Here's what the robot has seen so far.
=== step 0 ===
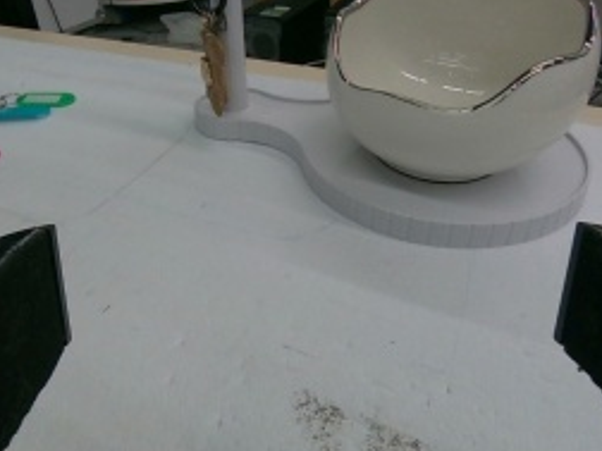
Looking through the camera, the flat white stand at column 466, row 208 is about 27 cm away.
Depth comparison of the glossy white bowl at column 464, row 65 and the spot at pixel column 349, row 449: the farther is the glossy white bowl at column 464, row 65.
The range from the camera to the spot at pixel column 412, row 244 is 27 cm.
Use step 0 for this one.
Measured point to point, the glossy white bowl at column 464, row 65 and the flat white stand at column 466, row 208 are 10 cm apart.
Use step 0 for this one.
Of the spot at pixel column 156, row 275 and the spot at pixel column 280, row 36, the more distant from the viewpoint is the spot at pixel column 280, row 36.
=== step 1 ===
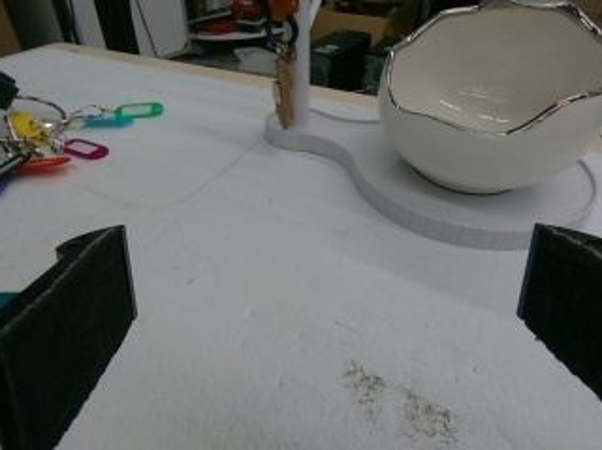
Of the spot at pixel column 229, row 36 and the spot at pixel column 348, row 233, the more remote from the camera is the spot at pixel column 229, row 36.
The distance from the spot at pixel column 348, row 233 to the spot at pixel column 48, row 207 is 21 cm.
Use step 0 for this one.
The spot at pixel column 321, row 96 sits 41 cm from the camera.
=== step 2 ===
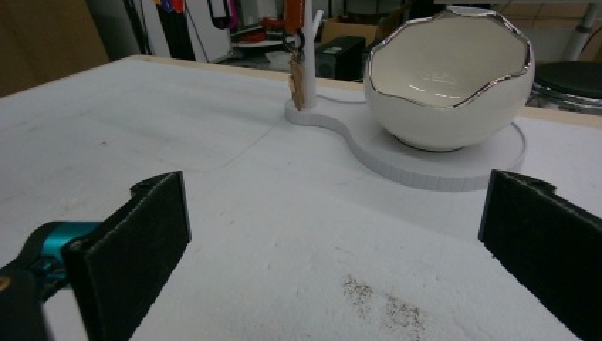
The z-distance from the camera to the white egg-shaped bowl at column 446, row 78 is 31 cm.
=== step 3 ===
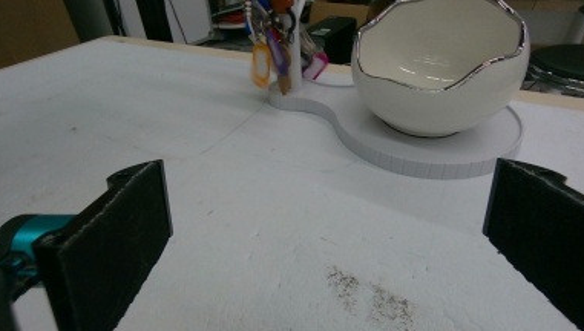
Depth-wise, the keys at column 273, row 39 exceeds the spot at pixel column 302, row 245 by 11 cm.
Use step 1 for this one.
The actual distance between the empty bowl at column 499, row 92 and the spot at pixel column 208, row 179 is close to 22 cm.
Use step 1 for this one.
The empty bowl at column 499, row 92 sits 30 cm from the camera.
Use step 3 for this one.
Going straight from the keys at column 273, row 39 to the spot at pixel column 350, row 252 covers 22 cm.
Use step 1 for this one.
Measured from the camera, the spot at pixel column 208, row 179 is 31 cm away.
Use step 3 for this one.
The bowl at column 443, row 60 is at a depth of 31 cm.
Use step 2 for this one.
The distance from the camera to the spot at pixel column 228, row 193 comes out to 27 cm.
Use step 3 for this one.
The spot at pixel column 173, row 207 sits 25 cm from the camera.
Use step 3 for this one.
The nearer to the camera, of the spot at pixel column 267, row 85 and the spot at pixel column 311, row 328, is the spot at pixel column 311, row 328.
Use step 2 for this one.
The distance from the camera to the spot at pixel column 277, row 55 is 270 cm.
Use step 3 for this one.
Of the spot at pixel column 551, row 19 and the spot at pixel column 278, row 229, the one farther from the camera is the spot at pixel column 551, row 19.
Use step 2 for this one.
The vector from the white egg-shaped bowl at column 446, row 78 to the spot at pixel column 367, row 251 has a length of 20 cm.
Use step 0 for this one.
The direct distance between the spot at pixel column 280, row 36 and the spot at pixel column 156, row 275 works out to 147 cm.
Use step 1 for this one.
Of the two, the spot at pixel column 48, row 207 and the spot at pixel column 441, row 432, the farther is the spot at pixel column 48, row 207.
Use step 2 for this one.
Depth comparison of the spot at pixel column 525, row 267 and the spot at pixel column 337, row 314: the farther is the spot at pixel column 337, row 314.
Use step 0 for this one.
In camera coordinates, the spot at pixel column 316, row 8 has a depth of 174 cm.
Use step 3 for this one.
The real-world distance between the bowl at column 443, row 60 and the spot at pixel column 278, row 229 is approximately 23 cm.
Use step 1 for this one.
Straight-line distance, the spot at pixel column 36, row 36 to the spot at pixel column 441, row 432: 220 cm.
